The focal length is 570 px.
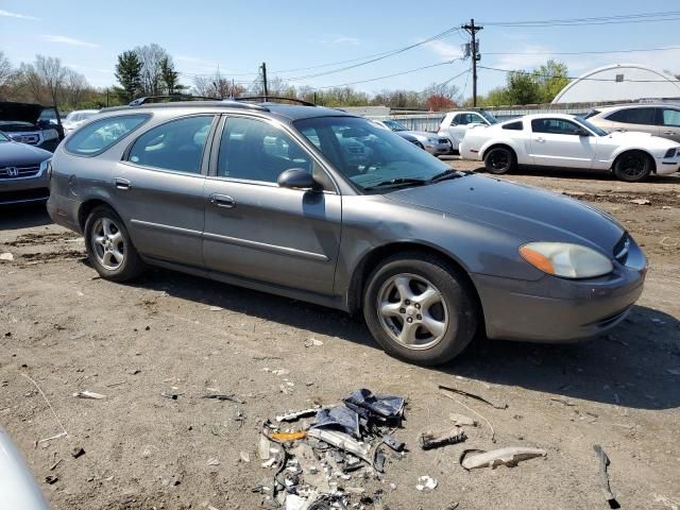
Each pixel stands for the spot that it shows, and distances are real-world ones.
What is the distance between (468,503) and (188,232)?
3.06 m

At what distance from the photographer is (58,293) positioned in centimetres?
521

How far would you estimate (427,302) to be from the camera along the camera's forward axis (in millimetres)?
3613

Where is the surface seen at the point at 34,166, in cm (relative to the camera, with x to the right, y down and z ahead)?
(-462, -134, 866)

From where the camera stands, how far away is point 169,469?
2.72 meters

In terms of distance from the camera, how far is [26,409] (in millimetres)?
3254

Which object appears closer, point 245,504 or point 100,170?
point 245,504

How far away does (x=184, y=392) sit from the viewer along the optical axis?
11.3 feet

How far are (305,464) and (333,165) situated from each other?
2109mm

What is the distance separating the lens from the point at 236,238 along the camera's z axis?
4371 mm

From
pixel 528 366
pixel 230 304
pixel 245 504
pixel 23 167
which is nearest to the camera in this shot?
pixel 245 504

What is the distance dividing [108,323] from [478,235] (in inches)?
116

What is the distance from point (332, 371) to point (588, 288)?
5.37ft

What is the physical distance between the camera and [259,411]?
3.22m

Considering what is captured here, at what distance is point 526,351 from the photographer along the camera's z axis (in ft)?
13.1

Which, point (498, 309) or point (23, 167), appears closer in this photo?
point (498, 309)

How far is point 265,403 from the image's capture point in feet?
10.9

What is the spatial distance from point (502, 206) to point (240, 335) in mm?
2098

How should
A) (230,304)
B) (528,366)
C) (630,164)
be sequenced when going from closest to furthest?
1. (528,366)
2. (230,304)
3. (630,164)

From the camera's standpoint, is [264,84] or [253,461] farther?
[264,84]

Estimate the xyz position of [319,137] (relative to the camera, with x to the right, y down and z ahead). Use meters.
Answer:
(-0.16, -0.89, 4.34)

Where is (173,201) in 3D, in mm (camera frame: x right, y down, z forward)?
(-1361, -439, 4684)

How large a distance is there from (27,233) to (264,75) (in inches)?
2040
